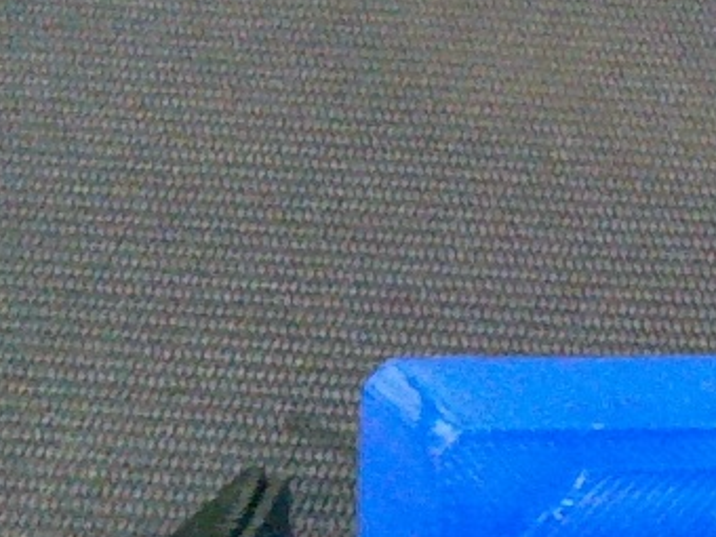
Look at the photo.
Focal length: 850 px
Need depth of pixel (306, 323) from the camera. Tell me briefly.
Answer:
The image puts pixel (306, 323) at a depth of 134 mm.
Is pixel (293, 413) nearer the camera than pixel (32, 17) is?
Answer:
Yes.
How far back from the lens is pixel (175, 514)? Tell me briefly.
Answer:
From the lens, pixel (175, 514) is about 123 mm away.
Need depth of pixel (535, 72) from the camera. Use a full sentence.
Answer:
As far as I can tell, pixel (535, 72) is 148 mm from the camera.
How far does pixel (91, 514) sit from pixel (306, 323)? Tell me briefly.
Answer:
From pixel (306, 323) to pixel (91, 514) it is 41 mm.
